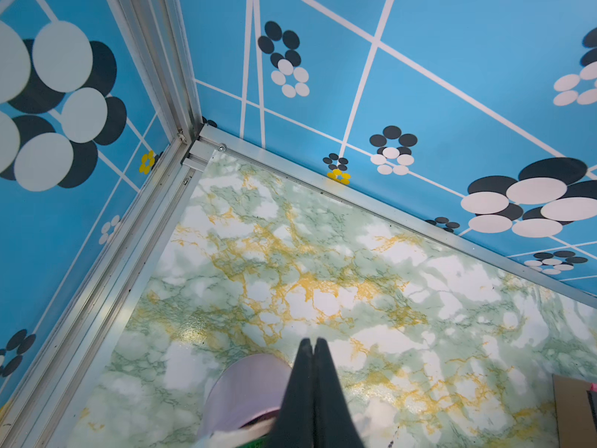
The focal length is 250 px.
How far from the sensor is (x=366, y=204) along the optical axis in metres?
0.39

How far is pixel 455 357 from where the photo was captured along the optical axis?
344 millimetres

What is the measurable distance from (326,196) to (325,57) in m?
0.18

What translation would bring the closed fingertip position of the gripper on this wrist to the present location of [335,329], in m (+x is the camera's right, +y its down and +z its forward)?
(0.043, 0.078, 0.224)

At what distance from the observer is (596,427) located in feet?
0.99

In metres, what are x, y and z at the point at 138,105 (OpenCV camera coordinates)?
(-0.178, -0.125, 0.281)

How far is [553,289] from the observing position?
412mm

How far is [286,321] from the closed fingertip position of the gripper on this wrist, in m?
0.22

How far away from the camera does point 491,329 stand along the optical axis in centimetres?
36.7

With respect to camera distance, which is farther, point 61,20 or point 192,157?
point 192,157

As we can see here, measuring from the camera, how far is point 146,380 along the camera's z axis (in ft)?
0.89

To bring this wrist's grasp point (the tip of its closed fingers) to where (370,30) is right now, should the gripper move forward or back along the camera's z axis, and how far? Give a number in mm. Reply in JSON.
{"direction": "forward", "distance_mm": 95}

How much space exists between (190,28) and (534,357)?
606 mm

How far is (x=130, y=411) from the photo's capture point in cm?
26.2

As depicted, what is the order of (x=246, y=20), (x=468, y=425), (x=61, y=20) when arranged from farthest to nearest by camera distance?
(x=468, y=425), (x=246, y=20), (x=61, y=20)

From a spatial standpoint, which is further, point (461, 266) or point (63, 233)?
point (461, 266)

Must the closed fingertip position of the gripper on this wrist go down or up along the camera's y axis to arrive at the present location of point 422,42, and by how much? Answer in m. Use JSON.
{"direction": "up", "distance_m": 0.181}

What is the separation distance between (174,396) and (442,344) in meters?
0.33

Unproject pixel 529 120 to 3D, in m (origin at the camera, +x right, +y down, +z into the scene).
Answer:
(0.213, -0.089, 0.214)

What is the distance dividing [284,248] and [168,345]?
0.16 metres

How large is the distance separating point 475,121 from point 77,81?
0.35 metres

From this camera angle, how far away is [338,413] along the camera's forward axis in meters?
0.06

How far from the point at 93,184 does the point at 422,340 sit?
43.0 cm

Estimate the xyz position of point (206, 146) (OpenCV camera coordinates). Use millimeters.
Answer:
(-131, -105, 360)

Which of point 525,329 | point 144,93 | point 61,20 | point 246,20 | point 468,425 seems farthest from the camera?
point 525,329

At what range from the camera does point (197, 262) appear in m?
0.31

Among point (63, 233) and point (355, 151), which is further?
point (355, 151)
